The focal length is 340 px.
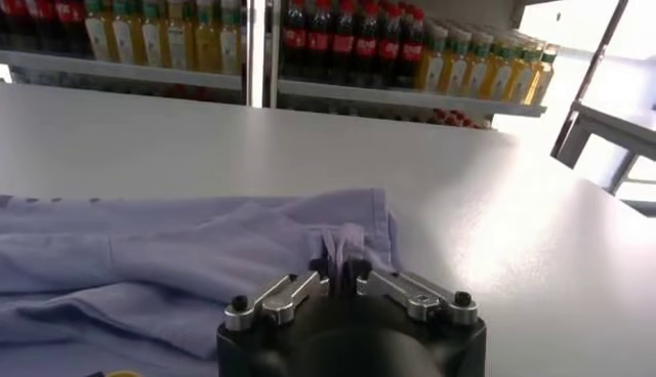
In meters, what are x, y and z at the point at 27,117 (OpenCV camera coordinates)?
(-0.364, -0.090, 0.403)

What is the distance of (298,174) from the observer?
0.362 m

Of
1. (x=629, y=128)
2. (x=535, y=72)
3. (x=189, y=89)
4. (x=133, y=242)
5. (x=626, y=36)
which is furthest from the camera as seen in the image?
(x=626, y=36)

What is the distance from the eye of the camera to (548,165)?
0.474 m

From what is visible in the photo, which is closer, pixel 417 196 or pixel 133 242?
pixel 133 242

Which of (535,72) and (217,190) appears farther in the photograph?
(535,72)

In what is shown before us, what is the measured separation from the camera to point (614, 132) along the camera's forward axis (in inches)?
32.73

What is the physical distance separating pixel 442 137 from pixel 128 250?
446 mm

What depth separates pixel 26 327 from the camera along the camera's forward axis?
7.63 inches

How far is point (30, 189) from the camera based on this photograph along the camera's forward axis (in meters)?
0.282

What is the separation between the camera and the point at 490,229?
31.4 cm

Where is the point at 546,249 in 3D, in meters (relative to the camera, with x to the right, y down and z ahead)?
(0.189, 0.050, 0.297)

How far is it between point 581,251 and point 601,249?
0.073 feet

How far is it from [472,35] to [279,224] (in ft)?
3.407

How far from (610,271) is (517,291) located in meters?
0.102

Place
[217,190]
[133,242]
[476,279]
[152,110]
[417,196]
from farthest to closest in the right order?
[152,110] → [417,196] → [217,190] → [476,279] → [133,242]

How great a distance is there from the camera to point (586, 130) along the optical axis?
0.933 metres

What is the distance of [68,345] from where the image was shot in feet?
0.634

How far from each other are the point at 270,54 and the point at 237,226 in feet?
2.595

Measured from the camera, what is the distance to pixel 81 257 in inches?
7.91

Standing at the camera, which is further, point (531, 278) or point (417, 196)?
point (417, 196)

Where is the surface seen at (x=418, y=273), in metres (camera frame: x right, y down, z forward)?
(0.064, 0.060, 0.253)

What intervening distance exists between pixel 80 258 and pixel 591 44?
1942 mm
